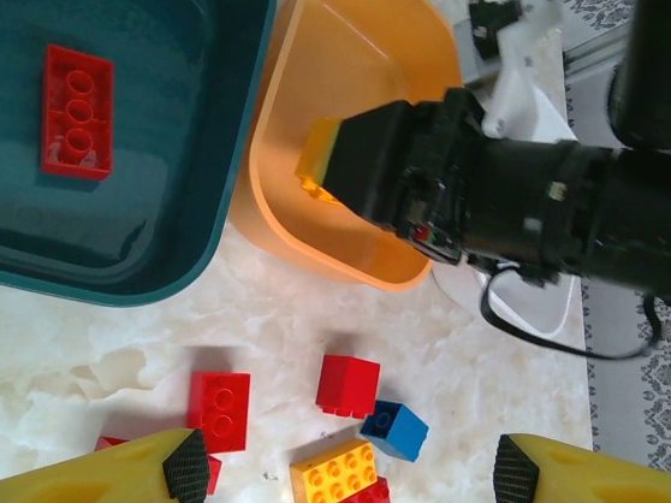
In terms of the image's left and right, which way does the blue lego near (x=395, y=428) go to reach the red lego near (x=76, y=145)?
Left

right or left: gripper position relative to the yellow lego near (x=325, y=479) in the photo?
Right

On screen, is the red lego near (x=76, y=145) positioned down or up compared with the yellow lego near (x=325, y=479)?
Up

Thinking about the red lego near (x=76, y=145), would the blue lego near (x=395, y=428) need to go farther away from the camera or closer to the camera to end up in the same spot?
Closer

